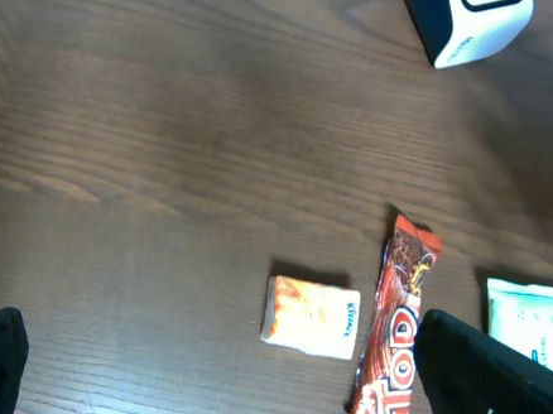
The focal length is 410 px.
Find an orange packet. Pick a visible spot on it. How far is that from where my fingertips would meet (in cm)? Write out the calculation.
Where the fingertips would meet: at (214, 333), depth ≈ 9.5 cm
Orange packet: at (315, 317), depth ≈ 32.8 cm
Ahead = object depth − fingertip depth = 32.8 − 9.5 = 23.3 cm
Right of the fingertips ≈ 7.8 cm
Down from the fingertips ≈ 7.0 cm
Total distance = √(ahead² + right² + down²) = √(23.3² + 7.8² + 7.0²) = 25.5 cm
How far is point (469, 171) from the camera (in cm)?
40.6
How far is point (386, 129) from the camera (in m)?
0.409
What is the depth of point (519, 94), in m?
0.434
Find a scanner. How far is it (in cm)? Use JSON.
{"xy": [470, 4], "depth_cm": 37.2}
